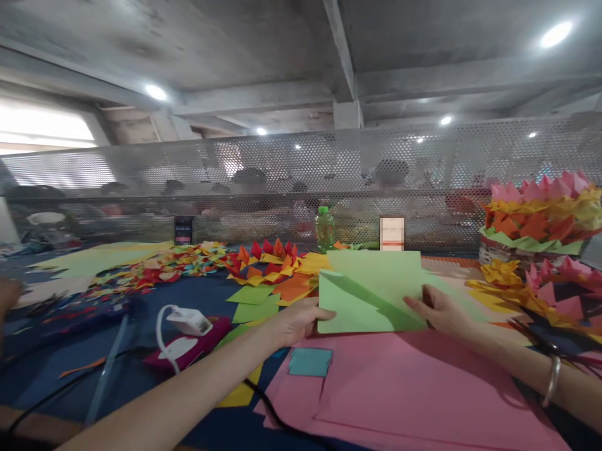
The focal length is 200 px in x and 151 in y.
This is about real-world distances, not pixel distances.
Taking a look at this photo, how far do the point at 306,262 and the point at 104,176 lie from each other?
5.600 meters

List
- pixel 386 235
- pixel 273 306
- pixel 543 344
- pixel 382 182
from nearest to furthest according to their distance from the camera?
pixel 543 344, pixel 273 306, pixel 386 235, pixel 382 182

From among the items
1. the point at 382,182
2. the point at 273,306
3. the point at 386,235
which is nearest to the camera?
the point at 273,306

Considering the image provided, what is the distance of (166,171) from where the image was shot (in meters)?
5.526

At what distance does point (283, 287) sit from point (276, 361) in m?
0.202

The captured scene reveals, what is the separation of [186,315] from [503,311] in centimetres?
53.6

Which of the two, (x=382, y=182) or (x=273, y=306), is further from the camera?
(x=382, y=182)

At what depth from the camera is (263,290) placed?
1.617 feet

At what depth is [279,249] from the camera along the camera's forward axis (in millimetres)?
670

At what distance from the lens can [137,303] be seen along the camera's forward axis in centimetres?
53.1

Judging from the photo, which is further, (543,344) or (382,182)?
(382,182)

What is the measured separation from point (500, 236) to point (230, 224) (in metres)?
1.058

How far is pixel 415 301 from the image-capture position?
0.291 metres

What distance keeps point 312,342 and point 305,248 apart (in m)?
0.456

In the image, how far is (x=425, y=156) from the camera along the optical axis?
6.094 metres

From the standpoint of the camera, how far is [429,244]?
2.029 feet

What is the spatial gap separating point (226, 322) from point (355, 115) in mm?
4632

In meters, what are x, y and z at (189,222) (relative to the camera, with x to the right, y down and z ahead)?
(-0.415, -0.013, 0.883)

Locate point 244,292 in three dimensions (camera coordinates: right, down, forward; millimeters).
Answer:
(-124, 208, 497)

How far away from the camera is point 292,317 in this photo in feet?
0.958

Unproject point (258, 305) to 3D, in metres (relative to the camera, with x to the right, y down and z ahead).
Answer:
(-0.083, 0.221, 0.440)

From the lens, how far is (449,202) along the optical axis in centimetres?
201.5
